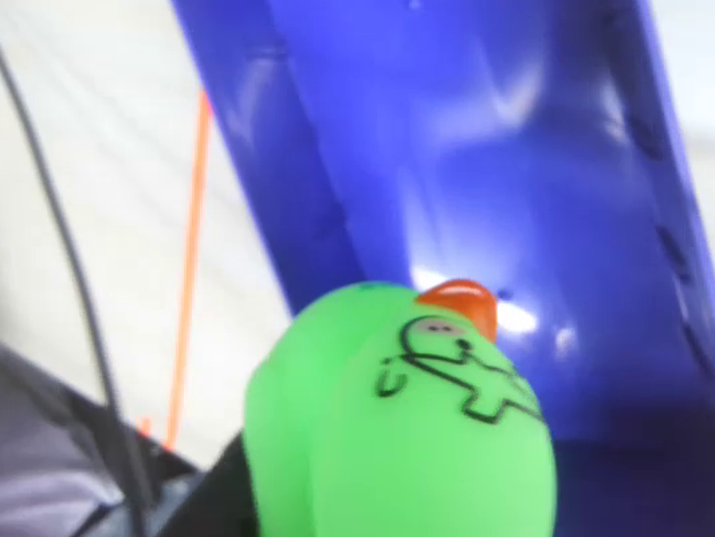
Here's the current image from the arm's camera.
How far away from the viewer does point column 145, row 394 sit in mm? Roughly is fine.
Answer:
272 millimetres
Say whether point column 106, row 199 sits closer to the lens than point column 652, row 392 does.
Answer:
no
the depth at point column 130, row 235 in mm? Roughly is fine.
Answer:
260 millimetres
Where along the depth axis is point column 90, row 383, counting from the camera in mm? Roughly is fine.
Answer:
291 millimetres
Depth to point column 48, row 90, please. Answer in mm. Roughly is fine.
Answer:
271 millimetres
